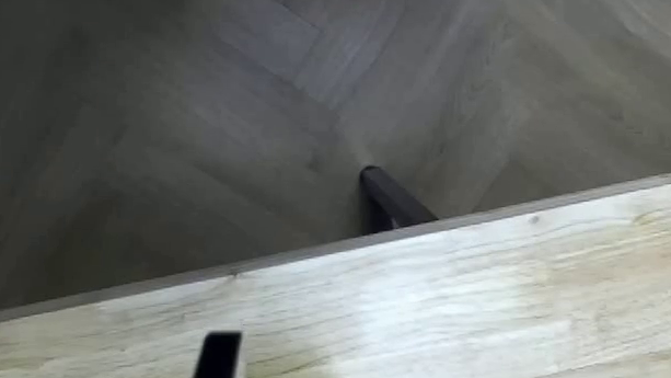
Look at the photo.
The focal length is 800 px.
| point x=501, y=307 depth (from camera) | 63 cm |
| depth reading for point x=652, y=174 | 139 cm |
| nearer of point x=228, y=276 and point x=529, y=81 | point x=228, y=276 |
| point x=327, y=87 depth estimate | 127 cm |
